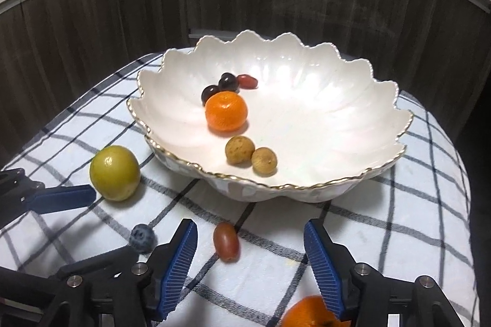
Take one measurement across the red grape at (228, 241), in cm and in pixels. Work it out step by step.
Actual span ≈ 1.9 cm
Edge pixels: (213, 245), (239, 239)
Span in the image = sqrt((239 - 213)^2 + (245 - 239)^2) = 27 px
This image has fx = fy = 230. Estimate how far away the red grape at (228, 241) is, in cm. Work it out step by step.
Depth = focal length * actual span / span in the image = 230 * 1.9 / 27 = 16.2 cm
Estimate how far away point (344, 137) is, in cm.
24.6
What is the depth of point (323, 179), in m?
0.192
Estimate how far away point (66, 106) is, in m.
0.703
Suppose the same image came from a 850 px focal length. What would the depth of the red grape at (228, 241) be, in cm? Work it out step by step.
Depth = focal length * actual span / span in the image = 850 * 1.9 / 27 = 59.8 cm
